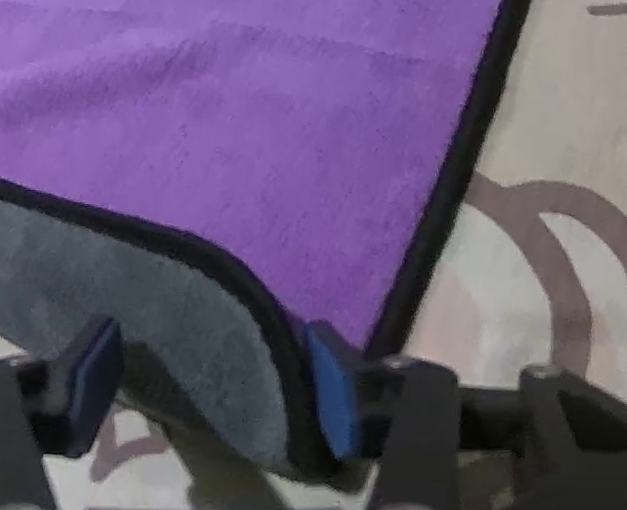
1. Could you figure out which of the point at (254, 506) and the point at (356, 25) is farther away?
point at (356, 25)
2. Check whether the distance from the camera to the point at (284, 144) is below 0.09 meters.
No.
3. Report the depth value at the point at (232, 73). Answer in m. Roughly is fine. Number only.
0.24
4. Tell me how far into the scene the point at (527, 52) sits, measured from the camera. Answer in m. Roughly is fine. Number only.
0.23
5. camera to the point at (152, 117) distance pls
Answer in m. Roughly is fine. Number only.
0.23
